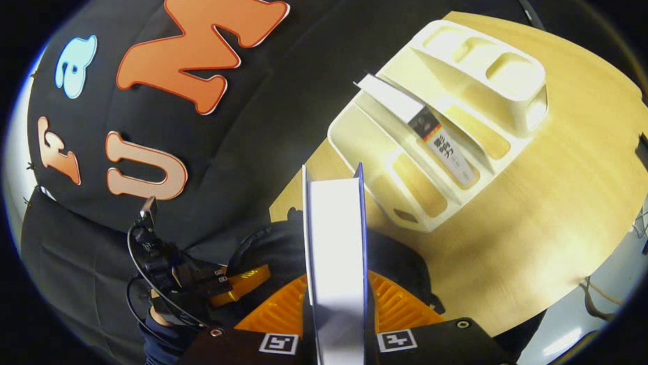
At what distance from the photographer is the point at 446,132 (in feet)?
0.73

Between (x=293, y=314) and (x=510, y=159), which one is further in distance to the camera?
(x=510, y=159)

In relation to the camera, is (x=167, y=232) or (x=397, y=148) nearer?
(x=397, y=148)

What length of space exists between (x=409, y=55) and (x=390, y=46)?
0.929 ft

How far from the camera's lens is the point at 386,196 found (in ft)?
1.58

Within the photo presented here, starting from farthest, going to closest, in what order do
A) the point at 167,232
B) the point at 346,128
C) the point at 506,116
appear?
the point at 167,232 → the point at 346,128 → the point at 506,116

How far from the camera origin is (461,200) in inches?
13.56

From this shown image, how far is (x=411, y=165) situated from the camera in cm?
45.3

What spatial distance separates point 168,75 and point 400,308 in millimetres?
585

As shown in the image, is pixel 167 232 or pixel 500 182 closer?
pixel 500 182

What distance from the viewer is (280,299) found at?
4.24 inches

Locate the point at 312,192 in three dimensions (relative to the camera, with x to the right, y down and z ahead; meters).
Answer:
(-0.007, 0.007, 0.129)

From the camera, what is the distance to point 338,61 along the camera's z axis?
1.698ft

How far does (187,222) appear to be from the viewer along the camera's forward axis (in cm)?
79.1

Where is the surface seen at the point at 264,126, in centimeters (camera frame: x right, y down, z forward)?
(-17.1, -18.0, 60.5)

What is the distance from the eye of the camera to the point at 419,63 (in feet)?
1.09

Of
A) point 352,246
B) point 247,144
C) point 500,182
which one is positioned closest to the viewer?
point 352,246

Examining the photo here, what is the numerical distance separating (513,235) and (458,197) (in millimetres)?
132

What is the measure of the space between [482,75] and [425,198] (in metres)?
0.28

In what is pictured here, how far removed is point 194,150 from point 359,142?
459 mm

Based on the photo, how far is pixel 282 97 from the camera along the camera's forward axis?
1.812ft

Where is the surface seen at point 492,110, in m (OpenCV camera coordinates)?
(0.285, -0.139, 0.283)

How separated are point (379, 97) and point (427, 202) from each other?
0.25 meters
